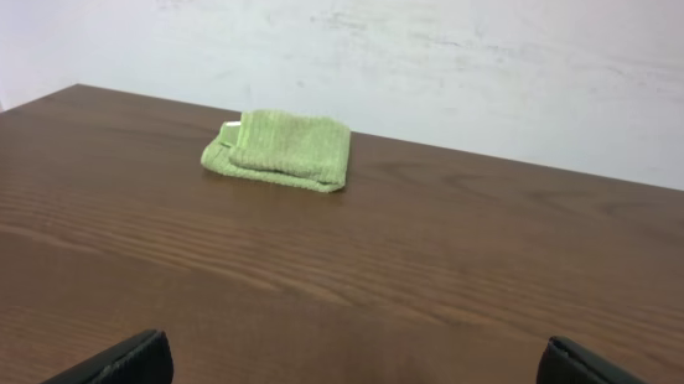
What is the fingertip distance to the cloth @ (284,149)? 16.2 inches
